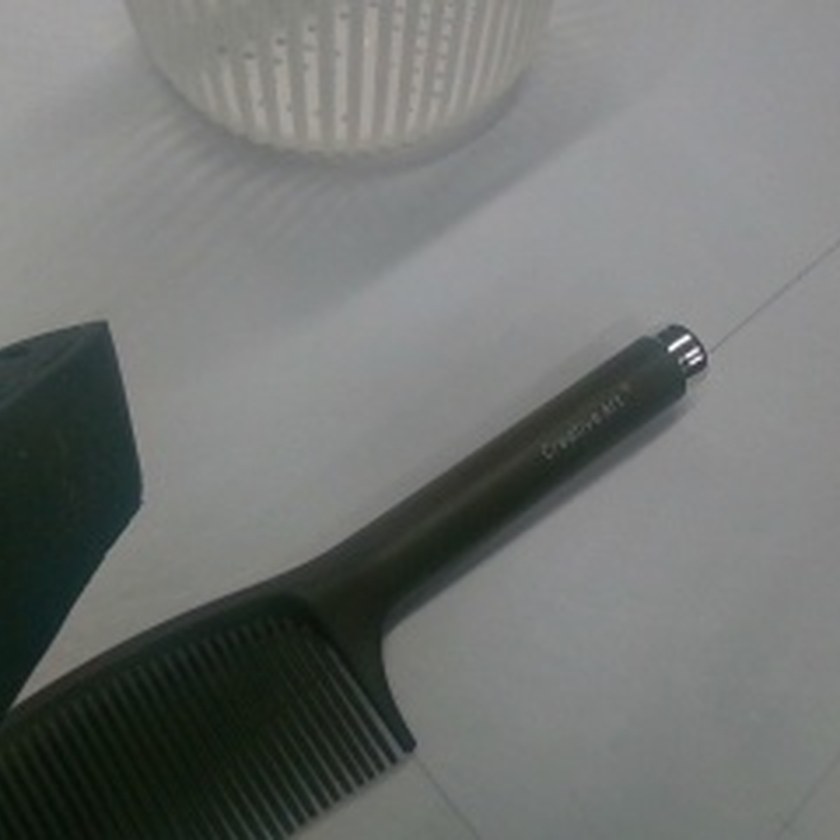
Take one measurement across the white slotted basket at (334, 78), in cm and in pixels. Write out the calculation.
Real size ≈ 9.7 cm
Edges: (169, 77), (516, 77)
Apparent size = 516 − 169 = 347 px
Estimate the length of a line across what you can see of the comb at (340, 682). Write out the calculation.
Real size ≈ 4.6 cm
Edges: (278, 575), (390, 766)
Apparent size = √((390 − 278)² + (766 − 575)²) = 221 px
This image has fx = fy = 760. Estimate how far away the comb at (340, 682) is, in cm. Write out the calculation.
Distance = focal length × real size / apparent size = 760 × 4.6 / 221 = 15.8 cm
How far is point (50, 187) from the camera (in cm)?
20.4
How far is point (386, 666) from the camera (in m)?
0.170
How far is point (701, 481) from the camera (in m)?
0.200
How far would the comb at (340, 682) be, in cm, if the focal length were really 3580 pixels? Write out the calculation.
Distance = focal length × real size / apparent size = 3580 × 4.6 / 221 = 74.5 cm
